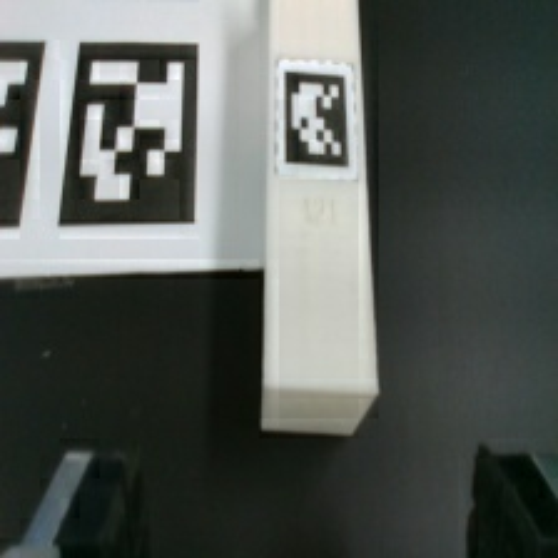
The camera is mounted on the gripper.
- Which is closest to the camera between pixel column 531, row 198 and pixel column 325, row 173?
= pixel column 325, row 173
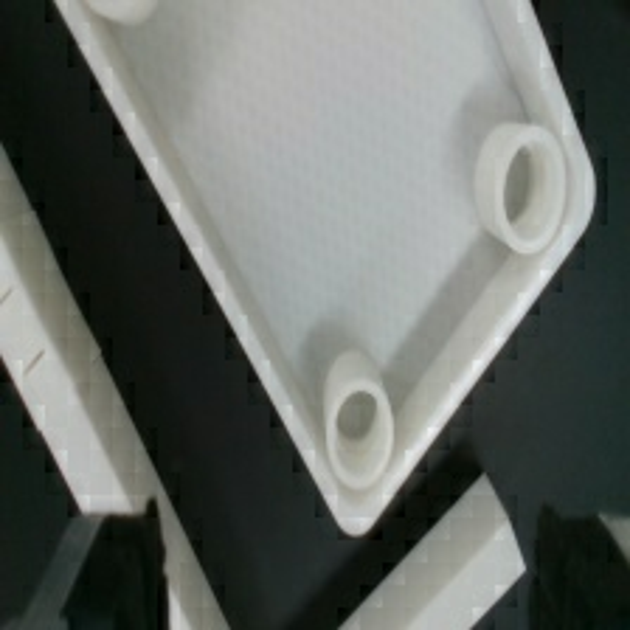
- Which is closest to the camera between pixel column 274, row 487 and pixel column 54, row 445?
= pixel column 54, row 445
